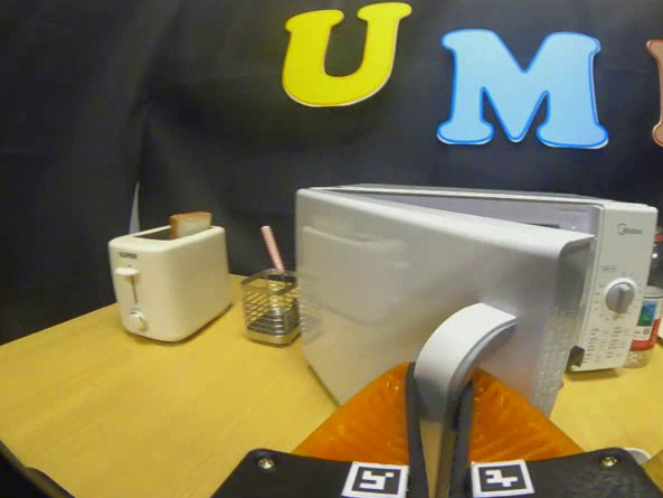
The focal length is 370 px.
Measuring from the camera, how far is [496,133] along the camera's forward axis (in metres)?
0.61

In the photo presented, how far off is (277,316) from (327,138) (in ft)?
1.47

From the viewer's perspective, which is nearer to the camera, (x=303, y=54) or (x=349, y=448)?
(x=349, y=448)

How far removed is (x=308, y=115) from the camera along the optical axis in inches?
29.86

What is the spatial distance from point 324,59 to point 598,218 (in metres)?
0.69

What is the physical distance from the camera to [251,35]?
796 mm

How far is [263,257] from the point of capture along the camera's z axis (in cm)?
86.7

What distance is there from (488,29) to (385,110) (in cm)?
30.7

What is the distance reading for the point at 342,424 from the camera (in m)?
0.10

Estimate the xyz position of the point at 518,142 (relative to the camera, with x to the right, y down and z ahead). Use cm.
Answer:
(34.5, -23.3, 60.1)

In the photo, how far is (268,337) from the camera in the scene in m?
0.51

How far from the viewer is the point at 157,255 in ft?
1.53

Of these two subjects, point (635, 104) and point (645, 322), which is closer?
point (645, 322)

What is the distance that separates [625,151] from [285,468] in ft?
2.59

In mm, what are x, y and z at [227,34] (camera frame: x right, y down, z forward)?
(-338, -646, 822)

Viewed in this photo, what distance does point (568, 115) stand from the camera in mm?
551

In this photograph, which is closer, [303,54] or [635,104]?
[635,104]

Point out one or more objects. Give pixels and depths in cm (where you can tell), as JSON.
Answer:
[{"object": "microwave door", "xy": [429, 287]}, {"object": "light wood worktop", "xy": [140, 410]}, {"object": "orange ridged mat", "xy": [372, 421], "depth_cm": 10.0}]
